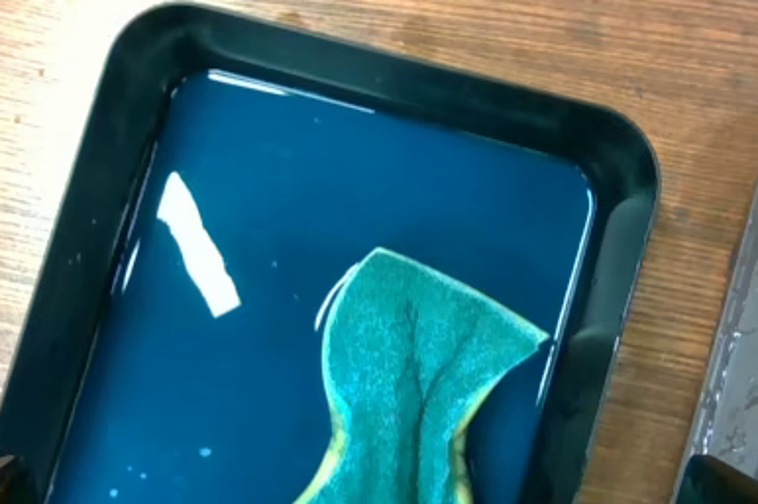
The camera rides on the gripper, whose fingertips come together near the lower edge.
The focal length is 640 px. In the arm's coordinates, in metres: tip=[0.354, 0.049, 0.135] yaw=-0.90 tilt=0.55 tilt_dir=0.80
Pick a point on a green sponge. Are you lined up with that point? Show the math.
Green sponge: at (423, 340)
Where the gripper would land: (385, 401)
Offset right in the image ≈ 0.012 m
Offset up in the image ≈ 0.020 m
Image right, in the arm's axes = (cos(yaw), sin(yaw)) = (cos(-0.90), sin(-0.90)) = (0.622, -0.783)
Image up, in the arm's axes = (-sin(yaw), cos(yaw)) = (0.783, 0.622)
Move = offset right × image right + offset up × image up = 0.012 × (0.622, -0.783) + 0.020 × (0.783, 0.622) = (0.023, 0.003) m
New position = tip + move = (0.354, 0.049) + (0.023, 0.003) = (0.377, 0.052) m
Length of the move = √(0.023² + 0.003²) = 0.023 m
Lined up (within 0.02 m)? 0.023 ≥ 0.02, so no
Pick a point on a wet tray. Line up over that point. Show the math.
Wet tray: at (295, 157)
Where the gripper would land: (385, 401)
Offset right in the image ≈ -0.037 m
Offset up in the image ≈ 0.089 m
Image right, in the arm's axes = (cos(yaw), sin(yaw)) = (cos(-0.90), sin(-0.90)) = (0.622, -0.783)
Image up, in the arm's axes = (-sin(yaw), cos(yaw)) = (0.783, 0.622)
Move = offset right × image right + offset up × image up = -0.037 × (0.622, -0.783) + 0.089 × (0.783, 0.622) = (0.047, 0.084) m
New position = tip + move = (0.354, 0.049) + (0.047, 0.084) = (0.401, 0.133) m
Length of the move = √(0.047² + 0.084²) = 0.096 m
Lined up before the move (within 0.02 m)? 0.096 ≥ 0.02, so no
